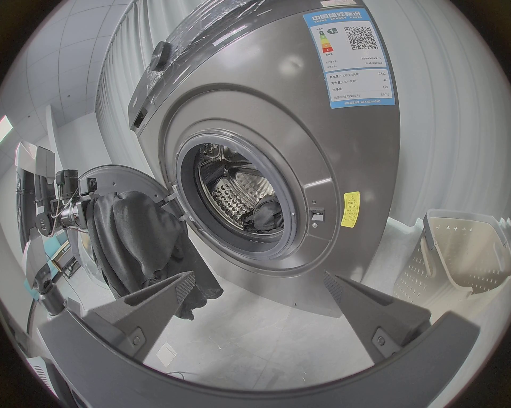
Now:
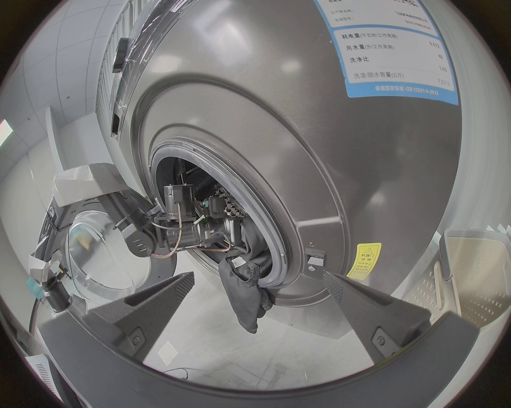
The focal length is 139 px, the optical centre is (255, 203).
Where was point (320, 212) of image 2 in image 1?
[319, 174]
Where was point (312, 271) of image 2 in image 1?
[315, 227]
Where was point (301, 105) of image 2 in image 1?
[307, 111]
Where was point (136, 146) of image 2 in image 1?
[163, 137]
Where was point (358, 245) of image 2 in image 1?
[345, 195]
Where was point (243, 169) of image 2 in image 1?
[268, 150]
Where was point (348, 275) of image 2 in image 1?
[342, 224]
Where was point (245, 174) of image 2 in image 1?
[269, 153]
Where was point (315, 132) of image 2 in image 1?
[314, 126]
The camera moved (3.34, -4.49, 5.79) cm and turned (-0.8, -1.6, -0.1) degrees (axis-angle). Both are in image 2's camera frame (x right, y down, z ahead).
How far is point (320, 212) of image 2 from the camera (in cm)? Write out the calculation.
Same point in image 1: (319, 174)
Lens distortion: small
With the camera's turn undone = (319, 174) rotated by (0.8, 1.6, 0.1) degrees = (324, 172)
Shift in y = 172 - 212 = -40 px
Pixels from centre = 172 - 203 = -31 px
Depth = (focal length * move down - pixels from centre * move ahead) / shift = (139 * (-4.49) - (-31) * 5.79) / (-40) = (-624.11 - (-179.49)) / (-40) = -444.62 / (-40) = 11.1 cm
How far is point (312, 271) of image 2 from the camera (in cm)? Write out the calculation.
Same point in image 1: (315, 227)
Lens distortion: too large to triangulate
Depth by eye ~ 14.9 cm
